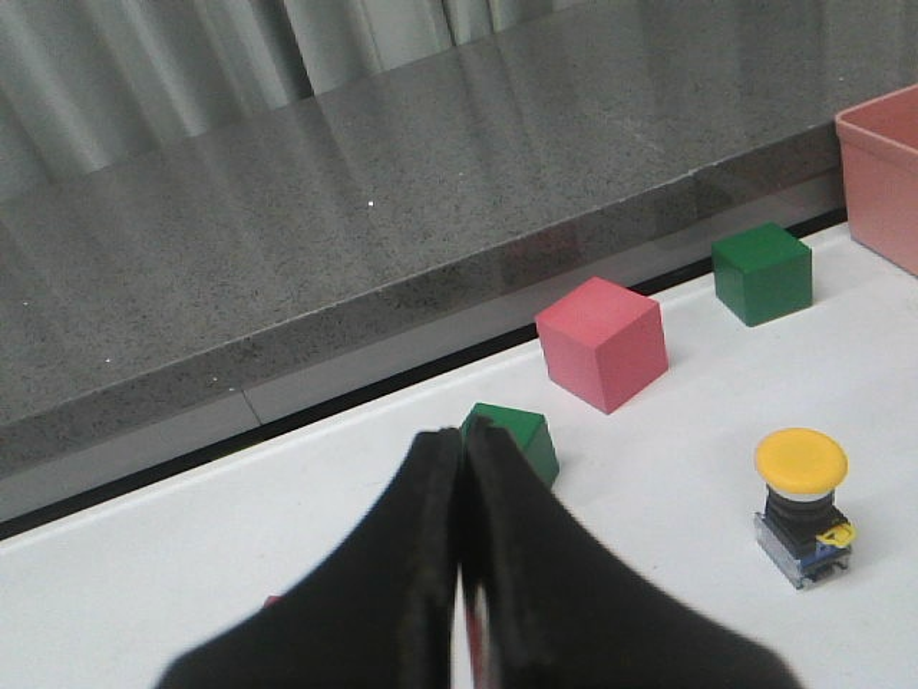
Always grabbing the leftmost remaining item in view, which of the green cube seen at column 763, row 266 or the pink cube seen at column 600, row 333 gets picked second?
The green cube
If the aim is to nudge the pink cube seen at column 600, row 333 so it ends up further from the green cube seen at column 763, row 266, should the gripper contact the pink cube seen at column 600, row 333 on its right or left side from the camera's perspective?
Right
